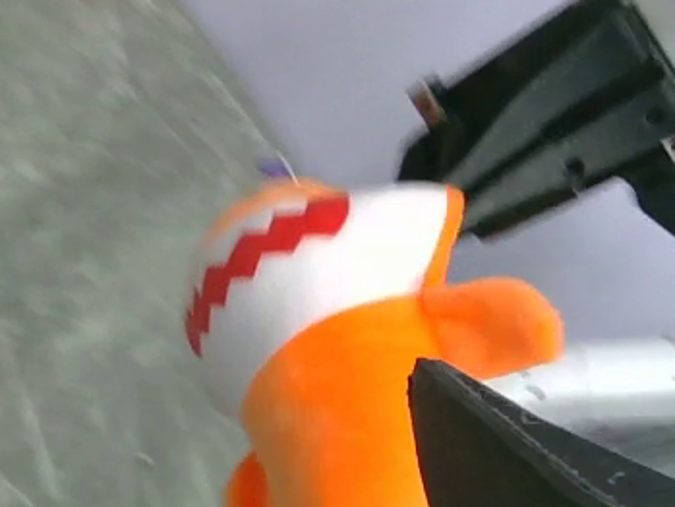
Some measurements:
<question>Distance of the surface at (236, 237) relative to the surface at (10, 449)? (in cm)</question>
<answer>28.3 centimetres.</answer>
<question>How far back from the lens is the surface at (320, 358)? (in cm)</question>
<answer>22.0 centimetres.</answer>
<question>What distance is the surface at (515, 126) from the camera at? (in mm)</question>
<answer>306 millimetres.</answer>
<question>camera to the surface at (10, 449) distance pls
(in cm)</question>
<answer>44.5 centimetres.</answer>
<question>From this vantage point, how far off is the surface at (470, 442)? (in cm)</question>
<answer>11.4 centimetres.</answer>
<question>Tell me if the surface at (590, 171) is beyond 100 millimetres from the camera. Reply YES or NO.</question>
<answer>YES.</answer>
